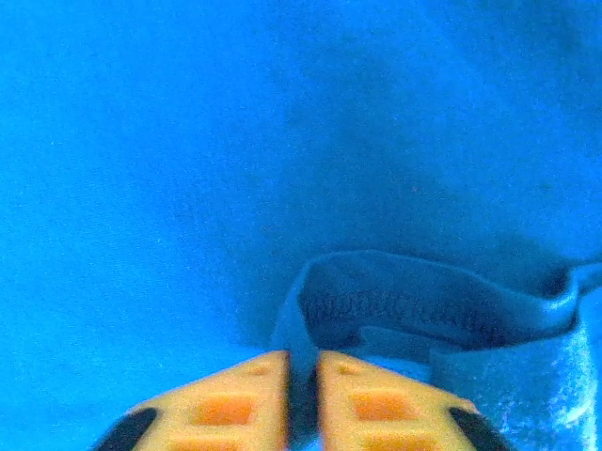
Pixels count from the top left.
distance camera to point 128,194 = 9.3 cm
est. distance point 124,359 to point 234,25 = 9.3 cm
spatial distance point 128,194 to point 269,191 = 3.6 cm
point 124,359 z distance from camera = 10.4 cm
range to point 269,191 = 9.2 cm
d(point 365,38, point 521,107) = 4.1 cm
